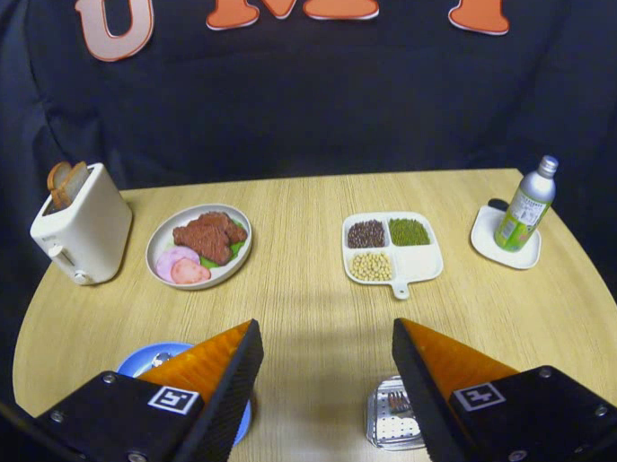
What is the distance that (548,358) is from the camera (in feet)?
0.87

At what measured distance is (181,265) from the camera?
0.46 m

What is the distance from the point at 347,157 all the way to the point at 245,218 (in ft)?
1.13

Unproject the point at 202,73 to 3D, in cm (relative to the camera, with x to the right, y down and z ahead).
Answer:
(-24.9, -40.3, 54.6)

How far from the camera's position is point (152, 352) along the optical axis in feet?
1.07

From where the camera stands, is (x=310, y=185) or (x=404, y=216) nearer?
(x=404, y=216)

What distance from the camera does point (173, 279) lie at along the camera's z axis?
1.436ft

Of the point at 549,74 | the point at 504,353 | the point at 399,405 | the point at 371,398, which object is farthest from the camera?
the point at 549,74

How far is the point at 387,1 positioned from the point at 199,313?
2.380 feet

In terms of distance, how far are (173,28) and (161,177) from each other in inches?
20.16

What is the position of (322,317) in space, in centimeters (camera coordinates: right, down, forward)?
(1.8, 13.6, 38.8)

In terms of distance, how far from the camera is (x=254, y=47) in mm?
496

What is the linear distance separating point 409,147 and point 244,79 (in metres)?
0.44

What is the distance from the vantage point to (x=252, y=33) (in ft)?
1.53

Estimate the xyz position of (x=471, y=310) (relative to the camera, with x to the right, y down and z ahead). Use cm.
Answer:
(22.6, 13.5, 35.8)

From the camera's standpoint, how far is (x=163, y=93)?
588 millimetres

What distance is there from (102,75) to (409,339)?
89.3 cm

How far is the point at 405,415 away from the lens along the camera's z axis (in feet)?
0.77

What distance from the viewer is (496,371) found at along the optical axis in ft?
0.26

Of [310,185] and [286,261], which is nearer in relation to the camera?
[286,261]

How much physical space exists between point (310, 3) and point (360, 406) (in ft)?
2.49

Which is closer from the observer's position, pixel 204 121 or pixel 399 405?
pixel 399 405

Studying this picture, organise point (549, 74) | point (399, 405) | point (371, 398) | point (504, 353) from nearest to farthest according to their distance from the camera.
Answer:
point (399, 405) < point (371, 398) < point (504, 353) < point (549, 74)
